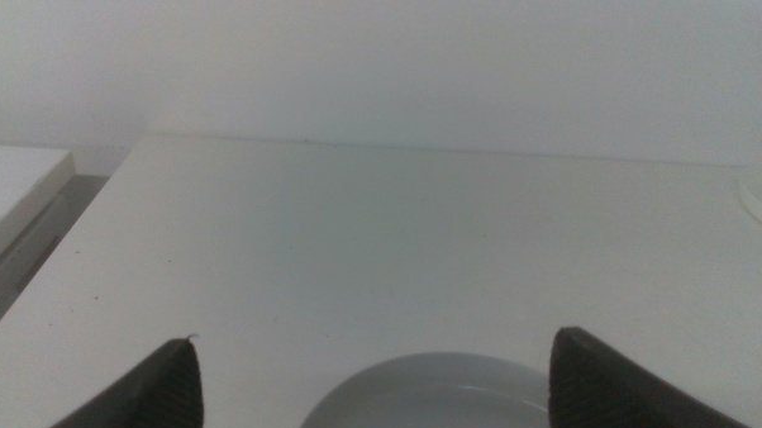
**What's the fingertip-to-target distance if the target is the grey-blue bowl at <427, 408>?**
About 8.6 in

